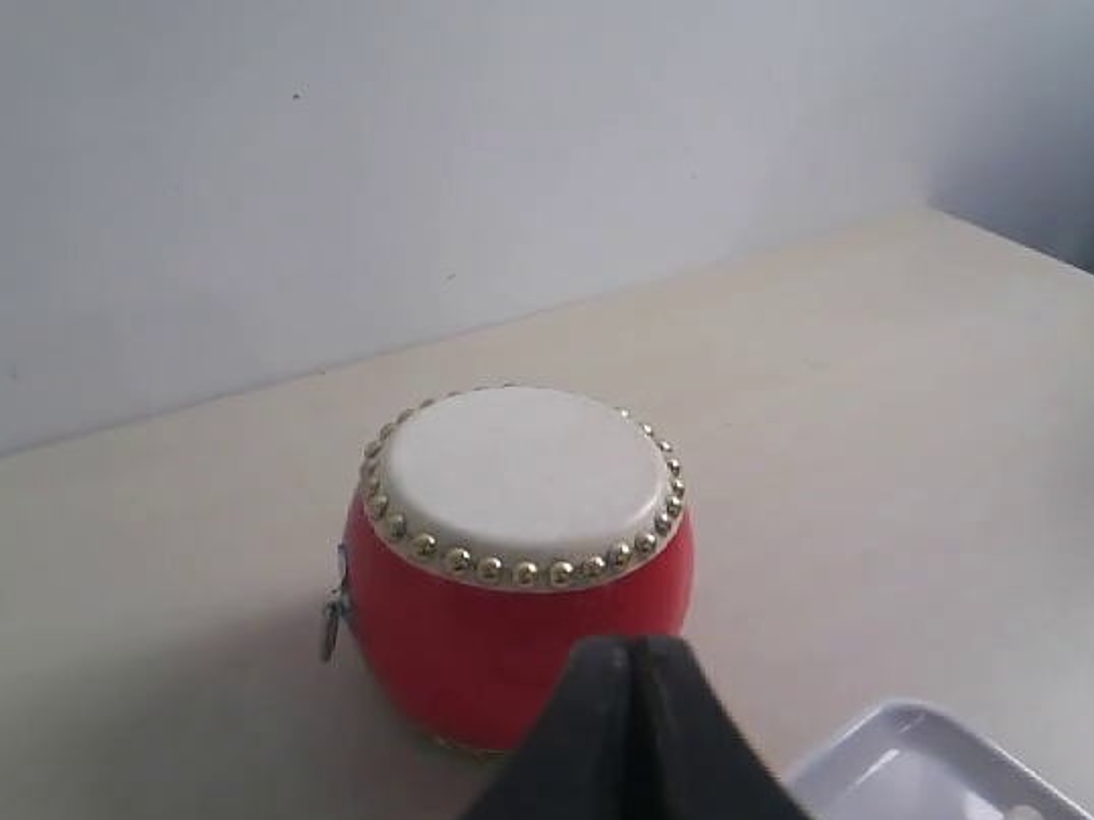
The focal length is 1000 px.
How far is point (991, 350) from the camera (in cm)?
73.0
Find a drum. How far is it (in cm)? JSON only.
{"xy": [519, 517], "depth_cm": 34.8}
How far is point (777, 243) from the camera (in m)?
0.841
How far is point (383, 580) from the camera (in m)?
0.350
